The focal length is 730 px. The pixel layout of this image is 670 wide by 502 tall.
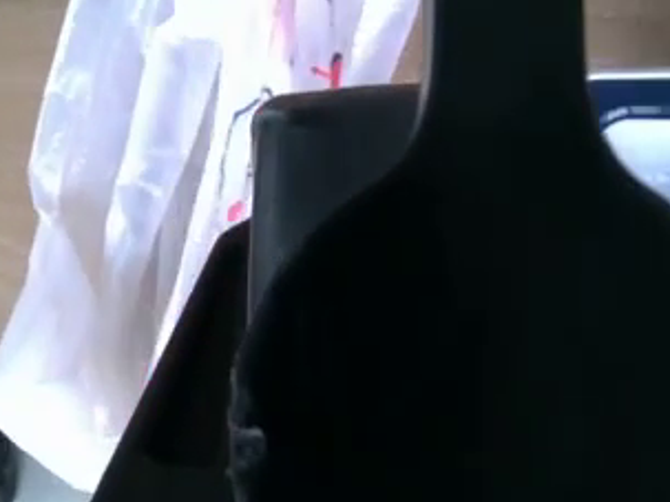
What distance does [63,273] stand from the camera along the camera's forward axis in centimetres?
44.8

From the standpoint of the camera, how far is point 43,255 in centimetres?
45.7

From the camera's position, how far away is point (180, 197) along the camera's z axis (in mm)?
423

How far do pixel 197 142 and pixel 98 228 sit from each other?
0.274ft

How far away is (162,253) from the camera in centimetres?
42.4

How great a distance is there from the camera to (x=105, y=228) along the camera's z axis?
436mm

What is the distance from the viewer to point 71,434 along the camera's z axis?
0.39m

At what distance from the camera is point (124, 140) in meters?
0.43

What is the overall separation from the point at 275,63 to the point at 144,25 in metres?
0.16

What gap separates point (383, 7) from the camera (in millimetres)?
333

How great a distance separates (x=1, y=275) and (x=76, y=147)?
19.2cm

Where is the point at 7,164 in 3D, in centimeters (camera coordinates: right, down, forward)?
(-27.0, -7.1, 58.9)

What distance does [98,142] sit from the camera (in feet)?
1.45

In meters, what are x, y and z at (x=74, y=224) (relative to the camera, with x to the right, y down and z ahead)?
(-0.163, -0.017, 0.446)

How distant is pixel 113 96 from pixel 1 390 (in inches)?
7.32

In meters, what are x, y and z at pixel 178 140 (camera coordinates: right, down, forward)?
(-0.092, -0.065, 0.422)
